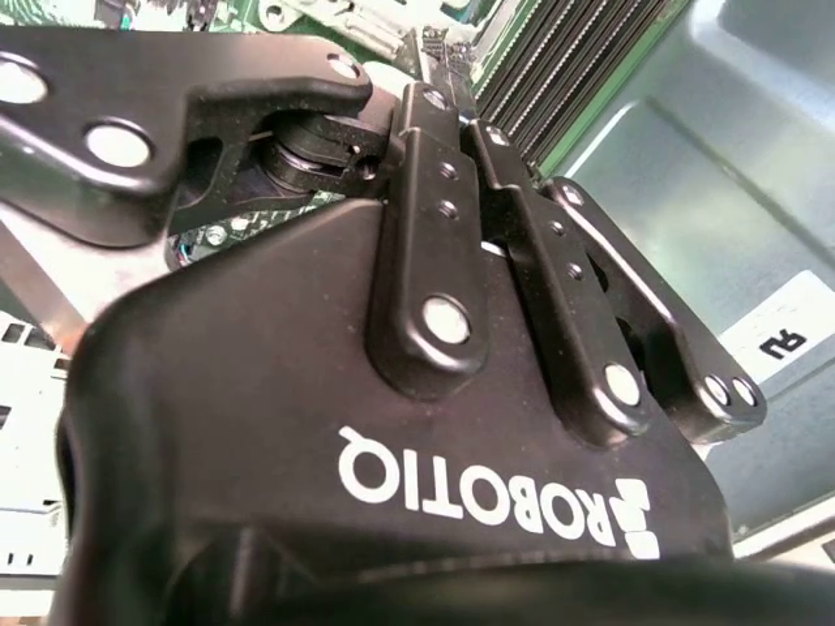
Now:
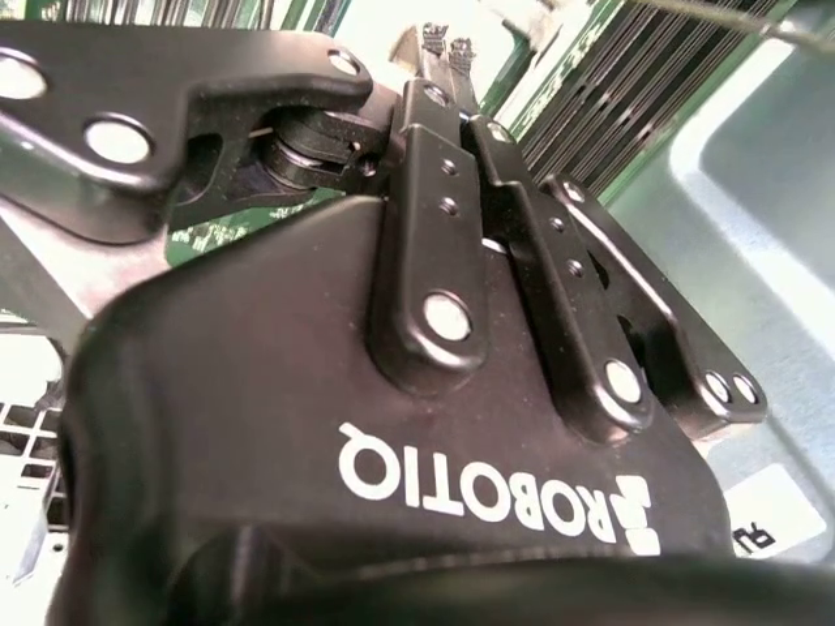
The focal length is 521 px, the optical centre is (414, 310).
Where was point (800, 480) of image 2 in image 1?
[830, 278]
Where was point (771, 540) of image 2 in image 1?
[802, 339]
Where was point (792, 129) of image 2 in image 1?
out of view
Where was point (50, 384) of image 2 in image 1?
hidden
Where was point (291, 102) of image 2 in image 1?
on the gripper
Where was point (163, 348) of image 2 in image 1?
on the gripper
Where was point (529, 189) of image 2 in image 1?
on the gripper
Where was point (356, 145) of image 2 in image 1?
moved
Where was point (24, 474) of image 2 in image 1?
[56, 366]
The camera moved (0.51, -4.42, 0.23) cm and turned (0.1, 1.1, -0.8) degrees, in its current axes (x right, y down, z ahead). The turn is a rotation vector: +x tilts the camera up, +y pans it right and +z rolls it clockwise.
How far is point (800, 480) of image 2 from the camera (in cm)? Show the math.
Same point in image 1: (830, 278)
Lens distortion: too large to triangulate
Depth by eye ≈ 11.5 cm
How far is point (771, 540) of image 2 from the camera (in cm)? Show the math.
Same point in image 1: (802, 339)
Lens distortion: small
Without the rotation = (802, 339) rotated by (-0.1, -1.1, 0.8) degrees = (786, 345)
Parallax in y = 345 − 540 = -195 px
Pixels from centre = 345 − 310 = 35 px
Depth = (focal length × move down − pixels from centre × move ahead) / parallax = (521 × (-4.42) − 35 × 0.23) / (-195) = (-2302.82 − 8.05) / (-195) = -2310.87 / (-195) = 11.9 cm
